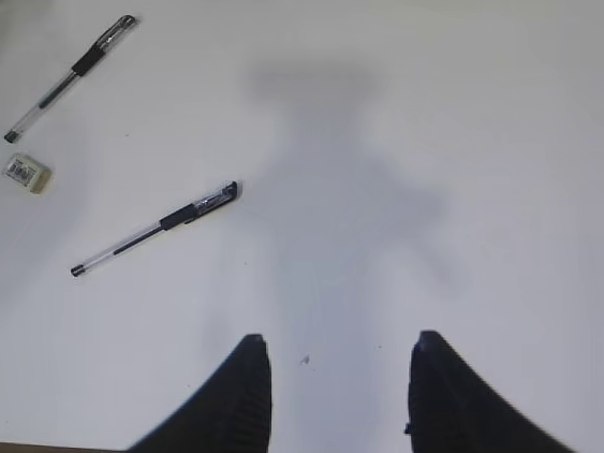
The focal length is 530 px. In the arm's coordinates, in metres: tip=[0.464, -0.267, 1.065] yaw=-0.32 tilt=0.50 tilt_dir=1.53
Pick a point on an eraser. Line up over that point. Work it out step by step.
Eraser: pixel (26, 172)
Where the gripper would land: (384, 291)
Gap right in the picture ~ -0.296 m
Gap up in the picture ~ 0.100 m
Picture right, in the arm's axes = (cos(yaw), sin(yaw)) = (cos(-0.32), sin(-0.32)) = (0.949, -0.315)
Picture up, in the arm's axes = (-sin(yaw), cos(yaw)) = (0.315, 0.949)
Move = gap right * picture right + gap up * picture up = -0.296 * (0.949, -0.315) + 0.100 * (0.315, 0.949) = (-0.249, 0.188) m
Goal = tip + move = (0.464, -0.267) + (-0.249, 0.188) = (0.215, -0.079) m
Length of the move = sqrt((-0.249)**2 + 0.188**2) = 0.312 m
Lined up before moving (within 0.02 m)? 0.312 >= 0.02, so no
